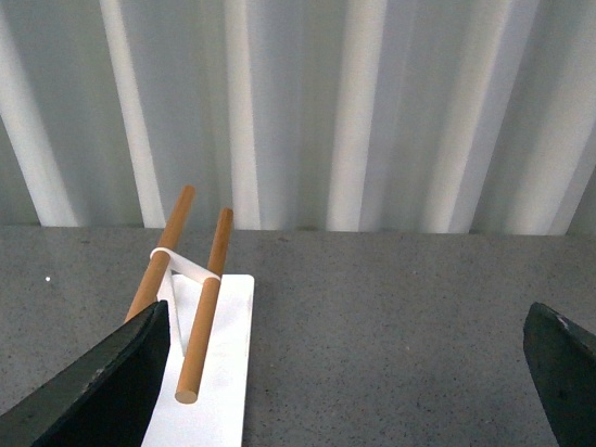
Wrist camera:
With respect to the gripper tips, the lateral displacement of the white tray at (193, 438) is 103 mm left.
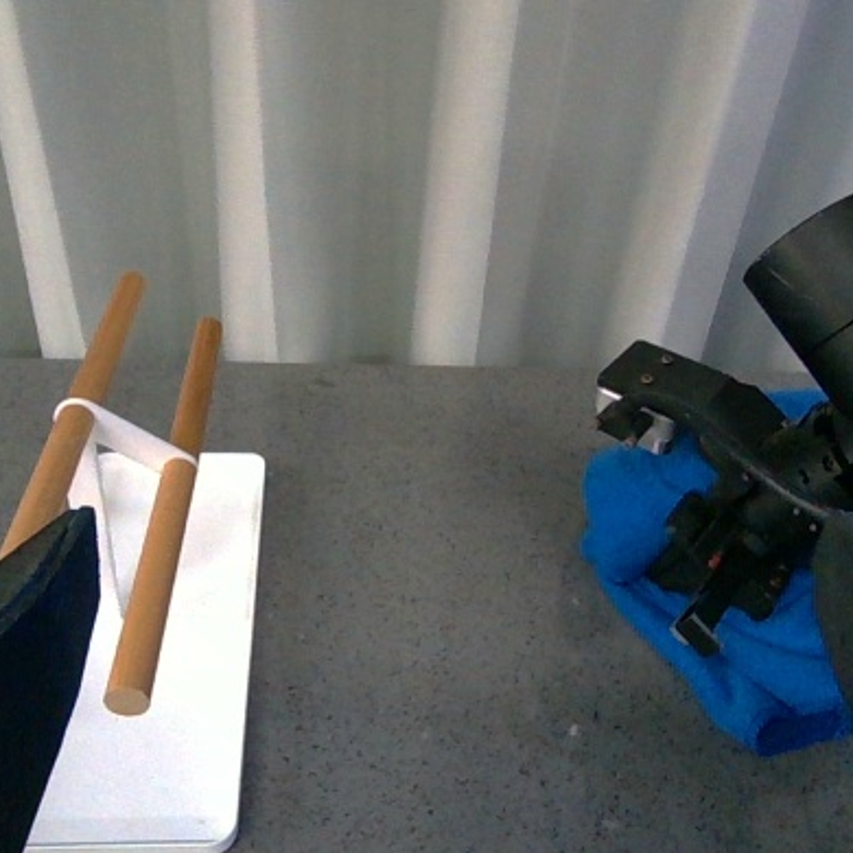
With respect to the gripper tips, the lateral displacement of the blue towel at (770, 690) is 153 mm right.
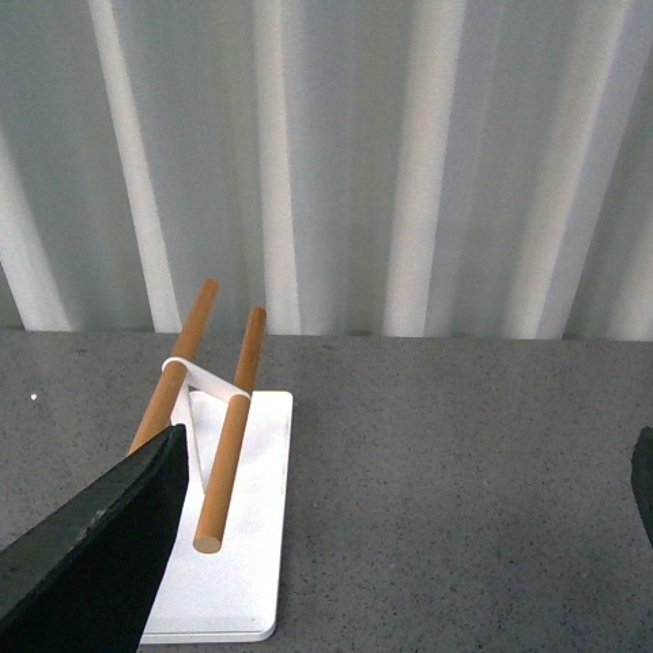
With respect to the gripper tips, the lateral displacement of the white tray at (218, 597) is 103 mm left.
